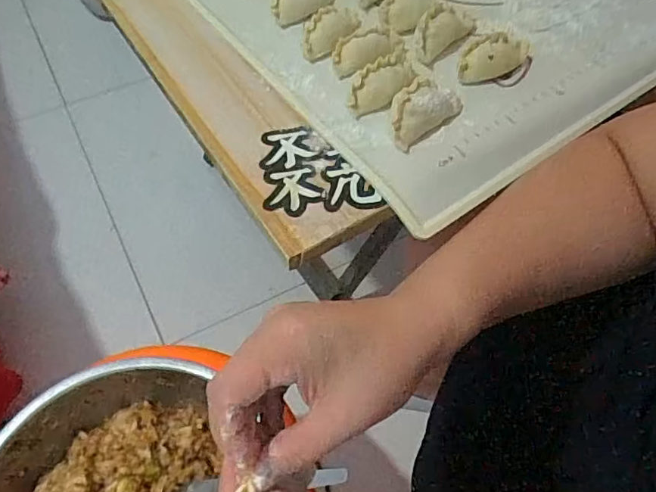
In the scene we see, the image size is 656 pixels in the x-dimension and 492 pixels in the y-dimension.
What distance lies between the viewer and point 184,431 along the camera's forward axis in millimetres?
443

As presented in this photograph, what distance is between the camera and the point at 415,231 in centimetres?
33.0

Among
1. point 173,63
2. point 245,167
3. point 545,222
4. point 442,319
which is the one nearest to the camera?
point 442,319

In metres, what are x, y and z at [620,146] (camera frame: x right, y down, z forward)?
(0.187, -0.064, 0.349)

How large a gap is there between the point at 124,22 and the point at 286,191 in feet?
0.698

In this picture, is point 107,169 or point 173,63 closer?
point 173,63

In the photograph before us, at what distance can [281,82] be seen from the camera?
38.8cm

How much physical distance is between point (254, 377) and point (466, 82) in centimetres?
26.0

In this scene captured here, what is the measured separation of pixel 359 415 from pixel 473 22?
0.318 m

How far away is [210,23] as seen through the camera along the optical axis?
418mm

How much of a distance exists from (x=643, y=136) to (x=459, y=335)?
188 mm

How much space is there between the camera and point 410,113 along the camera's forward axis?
0.348 meters

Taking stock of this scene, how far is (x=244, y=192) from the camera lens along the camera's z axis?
1.096ft

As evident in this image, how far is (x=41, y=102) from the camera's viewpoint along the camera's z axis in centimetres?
115.0

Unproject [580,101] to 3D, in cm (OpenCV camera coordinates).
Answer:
(17.9, -10.2, 38.5)

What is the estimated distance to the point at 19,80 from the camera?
115.4 centimetres

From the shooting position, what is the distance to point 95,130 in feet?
3.717

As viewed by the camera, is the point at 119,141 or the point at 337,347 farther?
the point at 119,141

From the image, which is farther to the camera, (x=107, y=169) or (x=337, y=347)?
(x=107, y=169)

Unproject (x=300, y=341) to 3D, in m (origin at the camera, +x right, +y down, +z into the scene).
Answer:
(-0.013, 0.044, 0.248)

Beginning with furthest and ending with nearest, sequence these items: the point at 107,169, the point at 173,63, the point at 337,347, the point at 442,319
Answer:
the point at 107,169 > the point at 173,63 > the point at 442,319 > the point at 337,347

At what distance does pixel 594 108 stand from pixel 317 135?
0.653 feet

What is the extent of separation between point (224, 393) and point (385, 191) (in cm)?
16.1
